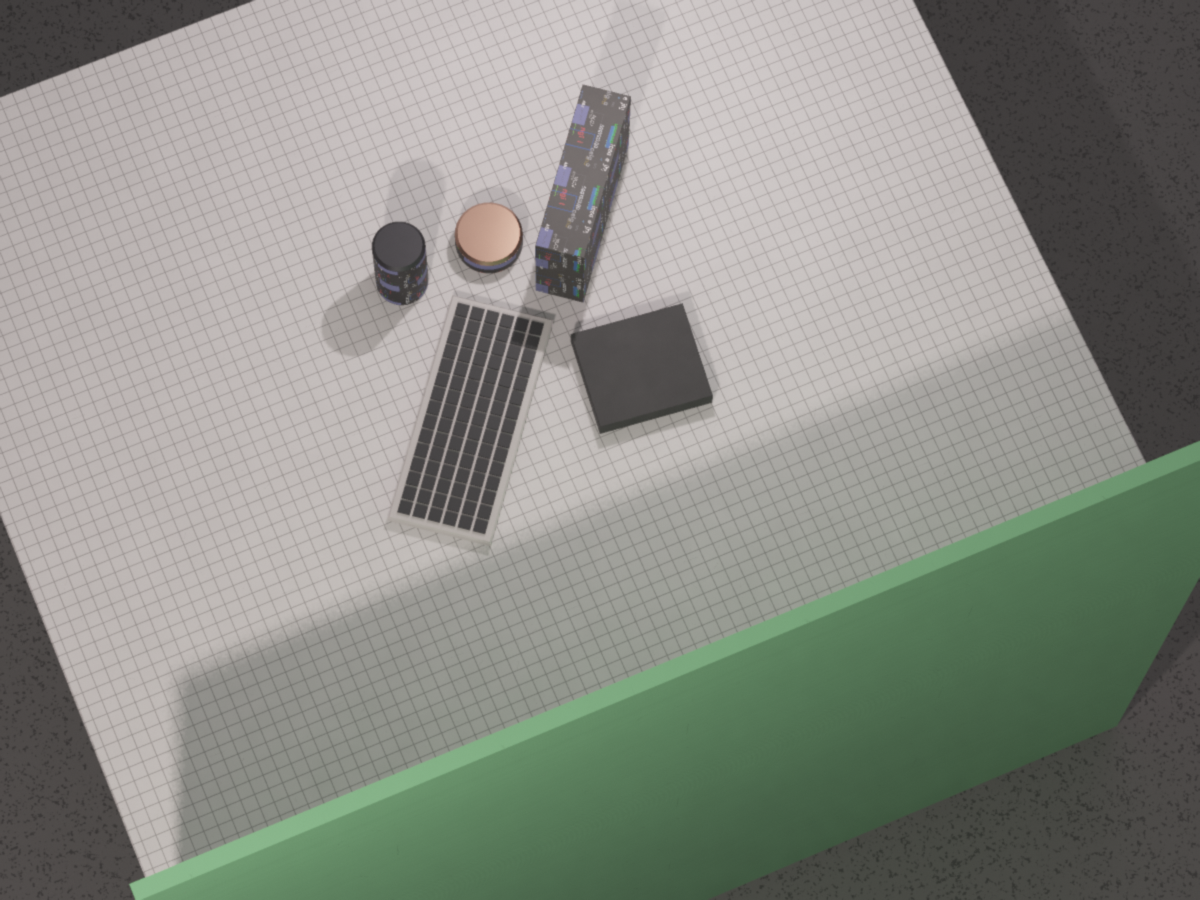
camera-to-box at 641,368 distance	4.64 m
the spot at 167,407 distance from lens	4.65 m
farther of the spot at 1053,13 and the spot at 41,287	the spot at 1053,13
range to the spot at 214,515	4.60 m
camera-to-can at 400,263 distance	4.58 m
the spot at 546,325 z-depth	4.67 m
direct distance the can at 400,263–the box at 641,368	0.33 m
